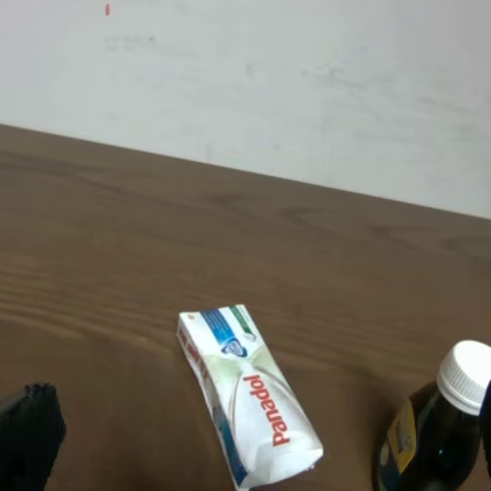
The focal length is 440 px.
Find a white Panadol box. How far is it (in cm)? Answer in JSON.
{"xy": [248, 396], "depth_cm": 26.4}
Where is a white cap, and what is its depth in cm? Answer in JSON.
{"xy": [475, 373], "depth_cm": 20.4}
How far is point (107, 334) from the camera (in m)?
0.327
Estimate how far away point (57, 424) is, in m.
0.096
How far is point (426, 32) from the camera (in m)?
0.514
